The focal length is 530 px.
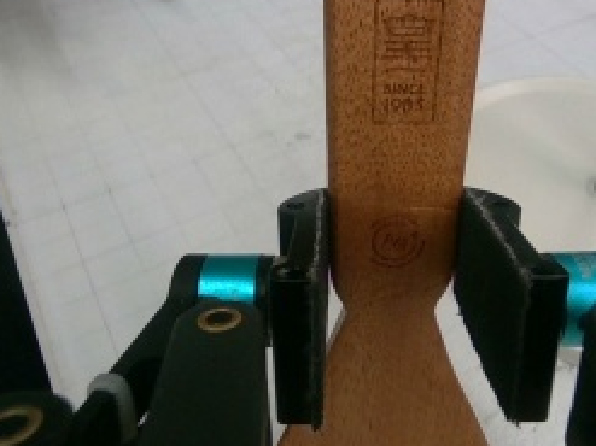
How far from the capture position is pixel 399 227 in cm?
9.4

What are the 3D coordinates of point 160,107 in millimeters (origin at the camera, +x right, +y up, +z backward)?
(-85, 72, -334)

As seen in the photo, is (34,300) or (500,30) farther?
(500,30)

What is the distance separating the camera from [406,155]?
0.09 metres

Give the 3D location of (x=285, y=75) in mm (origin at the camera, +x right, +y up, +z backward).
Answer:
(-7, 99, -354)

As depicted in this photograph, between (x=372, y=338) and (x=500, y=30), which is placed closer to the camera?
(x=372, y=338)

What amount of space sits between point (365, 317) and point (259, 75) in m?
0.28

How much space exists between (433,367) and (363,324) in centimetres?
1.7

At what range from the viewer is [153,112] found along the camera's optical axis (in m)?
0.33

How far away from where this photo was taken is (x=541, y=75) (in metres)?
0.35

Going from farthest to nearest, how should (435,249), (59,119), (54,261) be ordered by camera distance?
(59,119) → (54,261) → (435,249)

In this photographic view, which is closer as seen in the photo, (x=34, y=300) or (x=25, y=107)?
(x=34, y=300)

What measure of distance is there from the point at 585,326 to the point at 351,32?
0.06 meters

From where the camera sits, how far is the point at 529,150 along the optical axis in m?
0.29

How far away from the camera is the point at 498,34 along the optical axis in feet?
1.27

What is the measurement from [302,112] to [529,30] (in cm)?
20.4

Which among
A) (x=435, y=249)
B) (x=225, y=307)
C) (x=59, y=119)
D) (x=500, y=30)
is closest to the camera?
(x=225, y=307)

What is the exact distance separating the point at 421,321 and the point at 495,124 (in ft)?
0.77

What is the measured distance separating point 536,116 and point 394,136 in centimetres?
26.0

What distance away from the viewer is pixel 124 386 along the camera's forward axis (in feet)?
0.22

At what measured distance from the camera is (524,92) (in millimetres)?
323

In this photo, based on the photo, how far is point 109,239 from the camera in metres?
0.27

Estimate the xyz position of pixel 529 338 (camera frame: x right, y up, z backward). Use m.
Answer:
(0.032, -0.016, -0.070)
